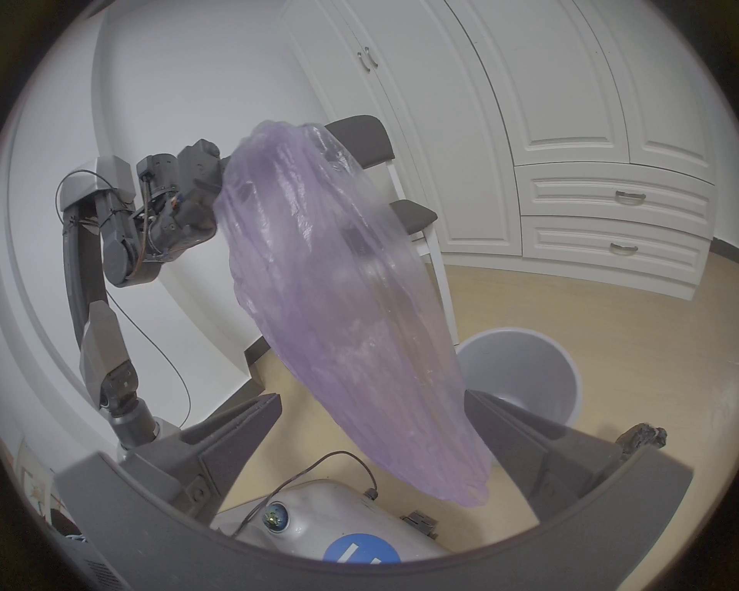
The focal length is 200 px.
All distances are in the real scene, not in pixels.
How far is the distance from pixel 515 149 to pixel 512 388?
2.356ft

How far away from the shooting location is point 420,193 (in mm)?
851

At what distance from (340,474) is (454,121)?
1.17 m

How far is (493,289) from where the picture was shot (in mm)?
749

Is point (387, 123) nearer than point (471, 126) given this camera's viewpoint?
No

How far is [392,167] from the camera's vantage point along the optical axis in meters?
0.66

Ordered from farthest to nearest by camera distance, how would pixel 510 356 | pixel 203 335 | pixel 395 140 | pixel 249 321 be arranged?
pixel 249 321, pixel 395 140, pixel 203 335, pixel 510 356

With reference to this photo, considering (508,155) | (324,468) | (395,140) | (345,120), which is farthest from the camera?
(395,140)

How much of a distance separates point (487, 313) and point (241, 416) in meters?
0.78

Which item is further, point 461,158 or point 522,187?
point 461,158

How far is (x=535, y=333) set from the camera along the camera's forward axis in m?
0.29

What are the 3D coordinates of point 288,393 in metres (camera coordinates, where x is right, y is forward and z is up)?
(-0.334, 0.738, -0.401)

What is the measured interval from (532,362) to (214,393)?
1.08 meters

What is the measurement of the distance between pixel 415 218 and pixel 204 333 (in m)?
0.87

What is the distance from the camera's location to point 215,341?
0.71 m

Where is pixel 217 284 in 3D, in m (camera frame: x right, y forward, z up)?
(-0.768, 0.854, 0.060)

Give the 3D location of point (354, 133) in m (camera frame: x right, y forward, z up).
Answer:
(-0.054, 0.585, 0.575)

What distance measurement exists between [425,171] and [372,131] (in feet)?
0.97

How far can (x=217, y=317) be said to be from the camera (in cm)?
86.9

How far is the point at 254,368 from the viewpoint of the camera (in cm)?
93.8

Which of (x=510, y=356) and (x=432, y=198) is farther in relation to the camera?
(x=432, y=198)

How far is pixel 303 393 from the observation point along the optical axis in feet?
2.34

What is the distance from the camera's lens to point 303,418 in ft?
2.02
